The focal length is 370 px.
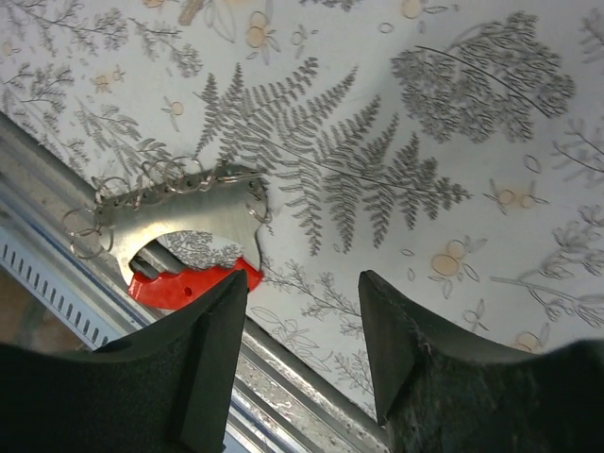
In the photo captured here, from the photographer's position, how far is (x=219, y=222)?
23.5cm

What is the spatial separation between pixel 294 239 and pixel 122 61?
0.159 metres

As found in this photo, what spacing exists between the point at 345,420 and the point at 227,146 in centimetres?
18.7

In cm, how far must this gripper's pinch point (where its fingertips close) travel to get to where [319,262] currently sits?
6.6

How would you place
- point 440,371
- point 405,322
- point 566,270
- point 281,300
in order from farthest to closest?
point 281,300
point 566,270
point 405,322
point 440,371

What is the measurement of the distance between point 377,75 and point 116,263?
9.17 inches

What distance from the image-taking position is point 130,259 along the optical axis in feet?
0.896

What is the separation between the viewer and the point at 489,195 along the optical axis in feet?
0.563

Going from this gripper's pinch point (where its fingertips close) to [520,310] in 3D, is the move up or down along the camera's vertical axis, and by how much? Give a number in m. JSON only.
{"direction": "down", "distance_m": 0.020}

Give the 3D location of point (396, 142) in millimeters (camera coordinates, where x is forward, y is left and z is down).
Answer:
(181, -45, -44)

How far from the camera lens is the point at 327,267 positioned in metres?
0.214

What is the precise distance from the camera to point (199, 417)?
8.5 centimetres

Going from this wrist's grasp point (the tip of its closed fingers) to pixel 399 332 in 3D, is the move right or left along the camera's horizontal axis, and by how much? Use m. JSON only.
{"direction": "right", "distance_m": 0.023}

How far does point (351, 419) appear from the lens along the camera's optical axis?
0.771 feet

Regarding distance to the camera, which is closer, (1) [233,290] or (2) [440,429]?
(2) [440,429]

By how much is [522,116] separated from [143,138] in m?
0.217

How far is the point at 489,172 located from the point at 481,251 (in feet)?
0.126

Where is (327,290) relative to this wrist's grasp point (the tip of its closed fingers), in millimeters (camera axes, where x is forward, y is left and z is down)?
(68, -14, 16)

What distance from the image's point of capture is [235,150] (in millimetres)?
218

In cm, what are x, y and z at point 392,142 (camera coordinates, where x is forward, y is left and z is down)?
(18.2, -4.3, -4.4)

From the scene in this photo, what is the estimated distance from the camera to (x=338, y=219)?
0.669 feet

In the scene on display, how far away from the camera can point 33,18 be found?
0.253m

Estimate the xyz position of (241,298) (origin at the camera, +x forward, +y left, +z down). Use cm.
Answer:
(13.4, 2.3, 2.5)

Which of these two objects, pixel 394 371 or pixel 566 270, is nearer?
pixel 394 371

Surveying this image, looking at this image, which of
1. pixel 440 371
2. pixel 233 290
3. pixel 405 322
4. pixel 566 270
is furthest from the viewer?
pixel 566 270

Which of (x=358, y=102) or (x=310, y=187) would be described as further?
(x=310, y=187)

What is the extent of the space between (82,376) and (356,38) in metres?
0.180
